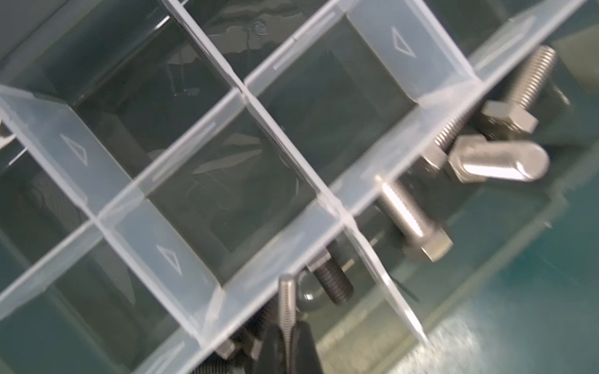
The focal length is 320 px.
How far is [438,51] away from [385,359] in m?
0.126

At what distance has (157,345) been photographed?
7.10 inches

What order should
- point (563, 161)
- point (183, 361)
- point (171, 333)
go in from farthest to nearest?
point (171, 333) > point (563, 161) > point (183, 361)

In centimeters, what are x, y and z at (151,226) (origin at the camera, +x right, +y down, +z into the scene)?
(-7.2, 1.8, 15.4)

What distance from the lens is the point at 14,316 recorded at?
0.146 m

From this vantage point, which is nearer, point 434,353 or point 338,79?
point 338,79

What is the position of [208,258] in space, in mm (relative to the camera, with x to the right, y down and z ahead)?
(-51, 37, 179)

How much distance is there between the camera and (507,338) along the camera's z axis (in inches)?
8.06

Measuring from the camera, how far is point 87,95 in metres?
0.163

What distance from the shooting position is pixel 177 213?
17.4cm

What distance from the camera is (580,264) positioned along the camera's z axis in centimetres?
20.5

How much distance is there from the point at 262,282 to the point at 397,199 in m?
0.079

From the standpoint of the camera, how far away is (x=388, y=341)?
0.505ft

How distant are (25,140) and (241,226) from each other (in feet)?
0.335

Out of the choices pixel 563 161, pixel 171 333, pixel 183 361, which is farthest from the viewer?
pixel 171 333

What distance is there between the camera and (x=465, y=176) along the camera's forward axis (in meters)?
0.178

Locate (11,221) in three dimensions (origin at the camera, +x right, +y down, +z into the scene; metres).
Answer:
(-0.154, 0.017, 0.165)

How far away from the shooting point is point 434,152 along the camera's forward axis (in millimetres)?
166

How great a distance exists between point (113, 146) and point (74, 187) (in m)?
0.055

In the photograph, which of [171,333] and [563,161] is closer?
[563,161]

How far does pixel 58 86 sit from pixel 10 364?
11.8cm

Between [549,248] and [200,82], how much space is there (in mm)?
223
